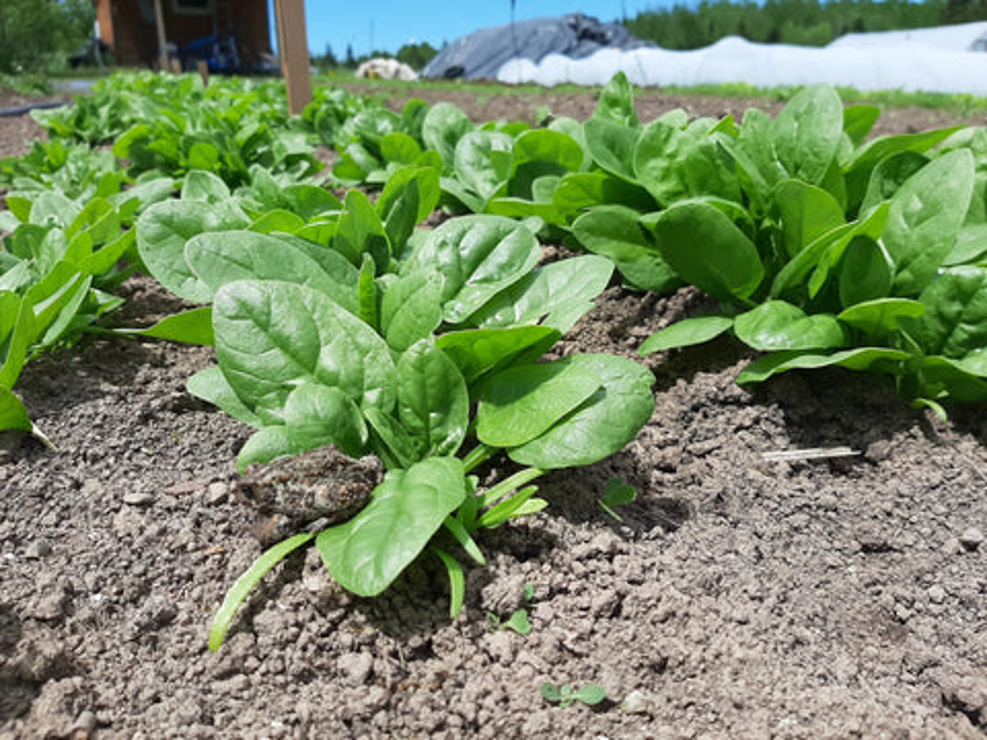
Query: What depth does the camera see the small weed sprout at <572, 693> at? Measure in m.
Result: about 0.52 m
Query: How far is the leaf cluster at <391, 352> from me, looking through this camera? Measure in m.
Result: about 0.62 m
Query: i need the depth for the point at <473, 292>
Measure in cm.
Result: about 64 cm
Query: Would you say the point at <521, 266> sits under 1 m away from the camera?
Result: yes
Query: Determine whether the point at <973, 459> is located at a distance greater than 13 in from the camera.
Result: yes
